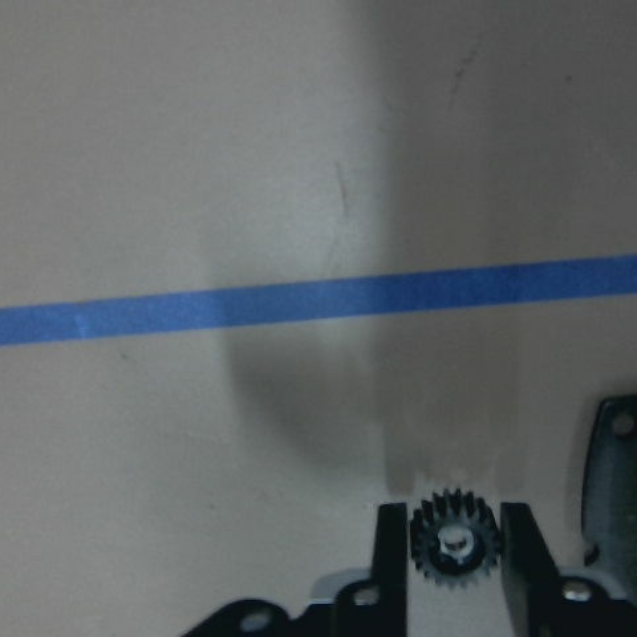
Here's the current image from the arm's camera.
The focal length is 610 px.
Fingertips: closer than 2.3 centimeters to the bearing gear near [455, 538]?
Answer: yes
